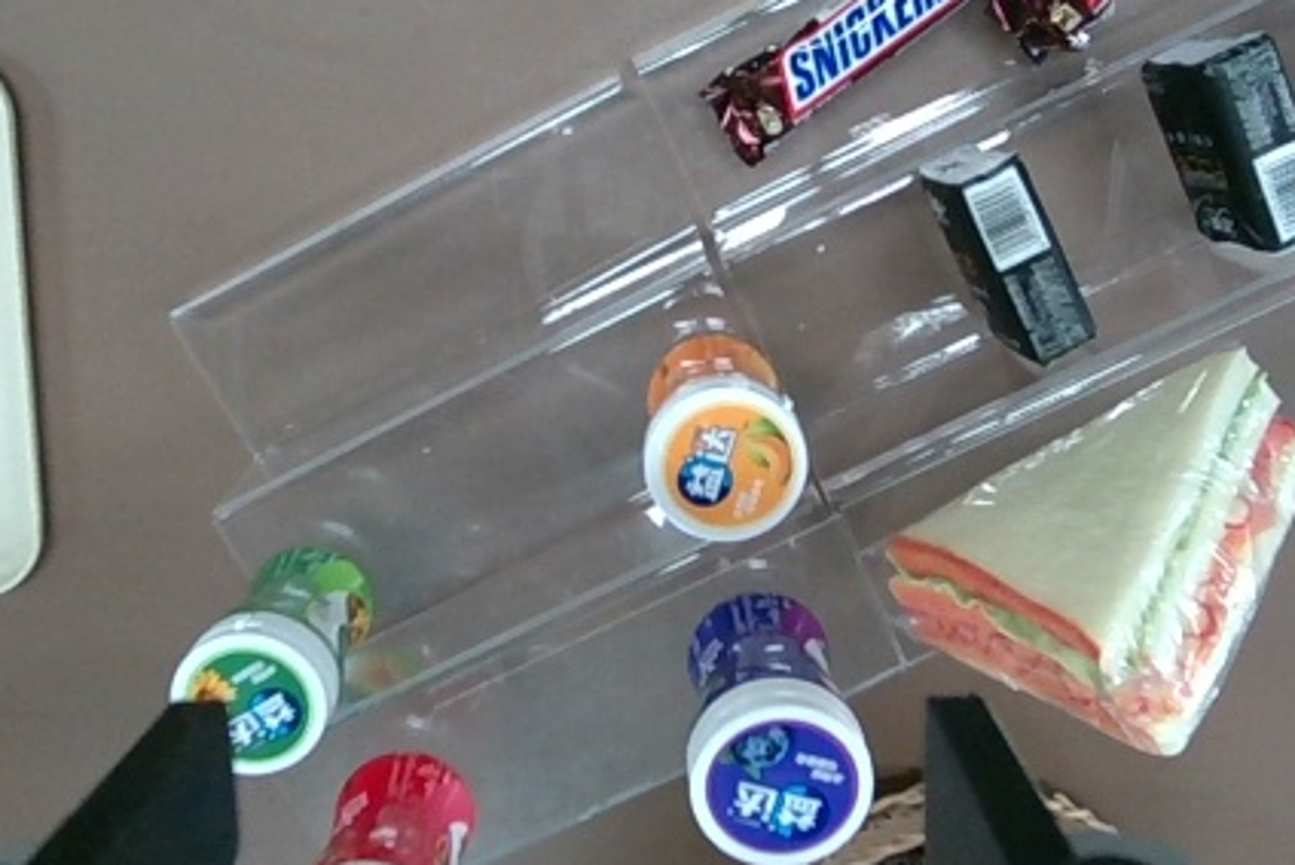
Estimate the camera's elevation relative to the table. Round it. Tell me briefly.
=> It's 54 cm up.
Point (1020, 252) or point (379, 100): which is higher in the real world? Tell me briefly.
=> Point (1020, 252) is higher.
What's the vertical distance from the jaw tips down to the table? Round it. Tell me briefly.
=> The tips are 40 cm up.
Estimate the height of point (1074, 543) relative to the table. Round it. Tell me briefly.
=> Its height is 22 cm.
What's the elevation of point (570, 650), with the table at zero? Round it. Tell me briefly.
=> Its height is 15 cm.
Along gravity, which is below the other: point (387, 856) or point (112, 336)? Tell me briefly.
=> Point (112, 336) is lower.
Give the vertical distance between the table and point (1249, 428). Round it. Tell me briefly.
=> It's 18 cm up.
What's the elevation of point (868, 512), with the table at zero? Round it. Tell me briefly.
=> Its height is 14 cm.
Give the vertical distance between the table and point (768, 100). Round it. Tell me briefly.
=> It's 4 cm up.
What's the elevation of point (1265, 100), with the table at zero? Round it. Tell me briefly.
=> Its height is 14 cm.
